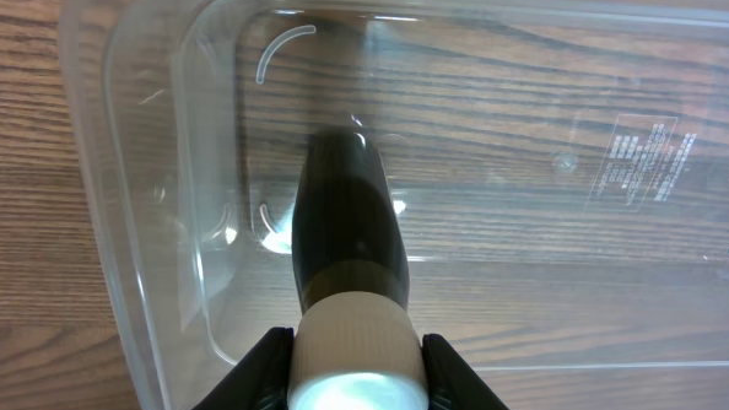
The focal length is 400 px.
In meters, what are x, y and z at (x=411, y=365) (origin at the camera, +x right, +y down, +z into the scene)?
(0.009, 0.031, 0.078)

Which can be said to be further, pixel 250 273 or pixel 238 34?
pixel 250 273

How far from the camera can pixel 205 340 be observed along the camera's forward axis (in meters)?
0.218

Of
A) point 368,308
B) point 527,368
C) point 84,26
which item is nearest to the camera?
point 368,308

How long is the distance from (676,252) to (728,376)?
0.444 ft

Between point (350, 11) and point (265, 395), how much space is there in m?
0.136

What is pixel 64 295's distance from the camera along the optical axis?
0.195 m

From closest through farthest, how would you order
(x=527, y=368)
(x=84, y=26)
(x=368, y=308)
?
(x=368, y=308)
(x=84, y=26)
(x=527, y=368)

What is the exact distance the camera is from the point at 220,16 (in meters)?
0.148

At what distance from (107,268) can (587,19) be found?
0.243 meters

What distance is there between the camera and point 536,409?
10.92 inches

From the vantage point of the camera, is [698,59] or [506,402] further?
[506,402]

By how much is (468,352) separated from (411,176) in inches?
4.95

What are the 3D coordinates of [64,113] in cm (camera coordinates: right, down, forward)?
(-12.1, -3.7, 15.7)

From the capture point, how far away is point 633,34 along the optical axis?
167 millimetres

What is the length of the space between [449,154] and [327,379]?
13.1 centimetres

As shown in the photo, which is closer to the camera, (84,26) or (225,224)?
(84,26)

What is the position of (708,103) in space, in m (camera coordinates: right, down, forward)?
(0.158, -0.046, 0.185)

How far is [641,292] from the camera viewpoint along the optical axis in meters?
0.236

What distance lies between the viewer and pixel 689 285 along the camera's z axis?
0.778ft

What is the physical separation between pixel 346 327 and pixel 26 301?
203mm

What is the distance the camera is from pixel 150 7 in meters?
0.144

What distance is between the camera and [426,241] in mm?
203
